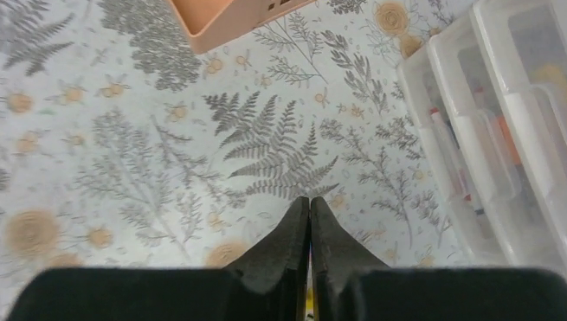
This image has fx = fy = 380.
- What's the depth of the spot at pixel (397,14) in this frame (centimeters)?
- ~41.2 centimetres.
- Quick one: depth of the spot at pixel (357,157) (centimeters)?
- ~38.7 centimetres.
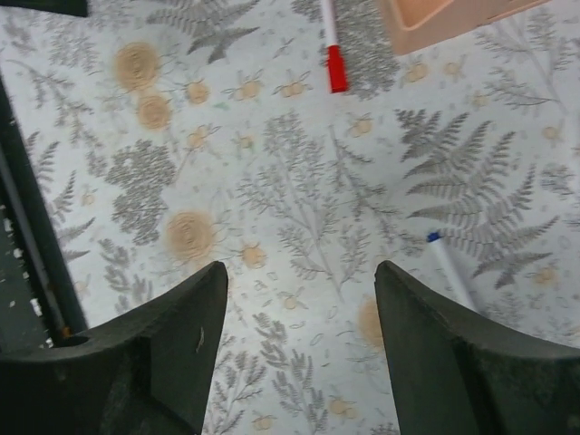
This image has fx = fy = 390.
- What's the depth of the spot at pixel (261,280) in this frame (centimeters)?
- ~31.3 centimetres.
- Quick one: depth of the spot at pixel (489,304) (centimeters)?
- ~29.2 centimetres.
